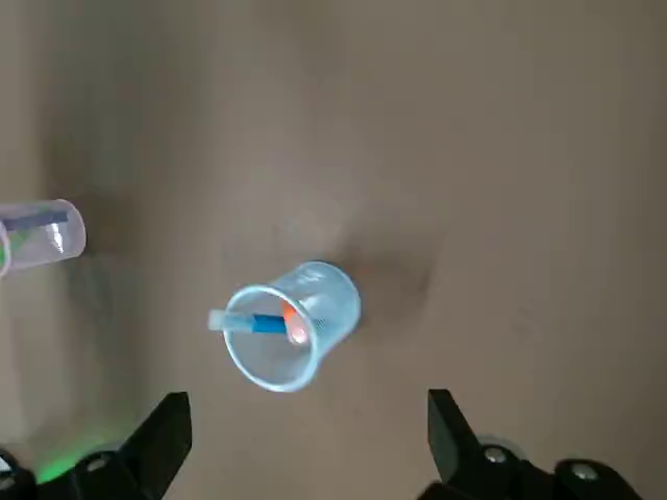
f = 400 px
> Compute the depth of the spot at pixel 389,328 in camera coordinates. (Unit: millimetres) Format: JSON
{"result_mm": 376}
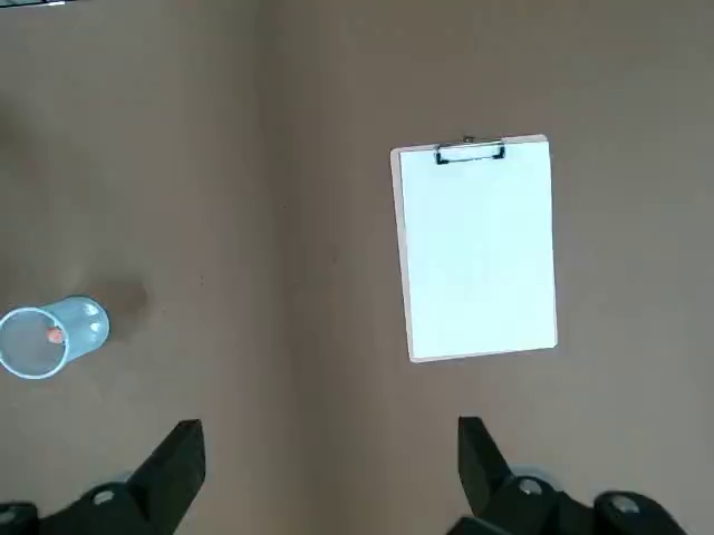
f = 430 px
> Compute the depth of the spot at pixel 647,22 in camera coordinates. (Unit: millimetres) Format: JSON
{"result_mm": 585}
